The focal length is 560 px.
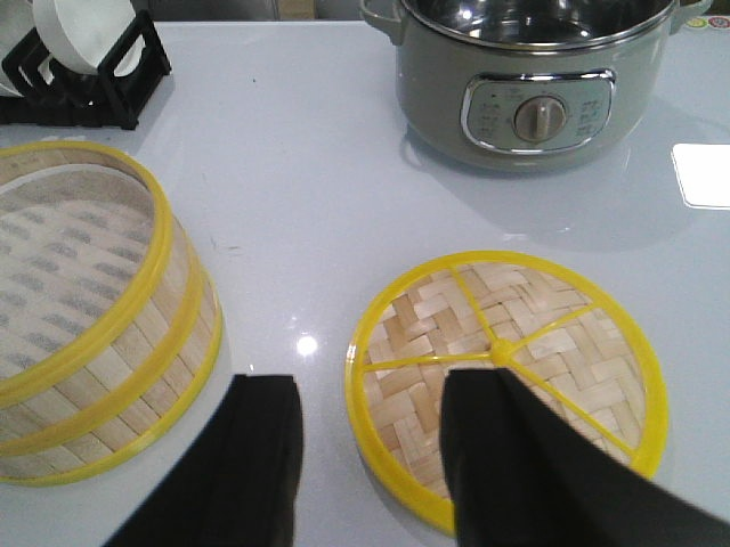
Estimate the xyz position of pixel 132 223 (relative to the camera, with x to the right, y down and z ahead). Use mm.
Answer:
(-168, -27, 414)

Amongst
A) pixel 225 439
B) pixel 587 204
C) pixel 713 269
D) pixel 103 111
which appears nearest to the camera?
pixel 225 439

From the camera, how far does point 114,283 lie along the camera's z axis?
1.256 feet

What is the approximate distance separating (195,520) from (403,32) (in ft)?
1.612

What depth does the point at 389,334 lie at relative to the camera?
1.373ft

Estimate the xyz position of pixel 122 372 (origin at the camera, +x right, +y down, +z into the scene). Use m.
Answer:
(-0.146, 0.068, 0.347)

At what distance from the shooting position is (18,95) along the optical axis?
640 millimetres

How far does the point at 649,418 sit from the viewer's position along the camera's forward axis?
367 mm

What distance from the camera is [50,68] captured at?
63.1 cm

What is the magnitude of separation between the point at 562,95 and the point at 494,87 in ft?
0.174

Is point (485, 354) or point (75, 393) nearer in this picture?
point (75, 393)

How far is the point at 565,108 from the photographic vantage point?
1.484ft

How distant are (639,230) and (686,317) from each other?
9.0 cm

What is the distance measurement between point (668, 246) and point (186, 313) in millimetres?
394

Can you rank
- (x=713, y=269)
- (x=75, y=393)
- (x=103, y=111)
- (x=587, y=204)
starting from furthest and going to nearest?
(x=103, y=111) → (x=587, y=204) → (x=713, y=269) → (x=75, y=393)

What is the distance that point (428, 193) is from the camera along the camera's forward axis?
0.540 m

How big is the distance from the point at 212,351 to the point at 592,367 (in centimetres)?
27.5

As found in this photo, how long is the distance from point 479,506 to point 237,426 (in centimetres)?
4.0

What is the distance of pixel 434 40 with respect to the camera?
46.2 cm

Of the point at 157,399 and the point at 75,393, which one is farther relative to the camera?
the point at 157,399

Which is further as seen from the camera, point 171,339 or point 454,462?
point 171,339

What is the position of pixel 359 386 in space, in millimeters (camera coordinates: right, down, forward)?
(-1, 89, 396)

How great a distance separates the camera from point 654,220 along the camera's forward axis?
0.498 meters
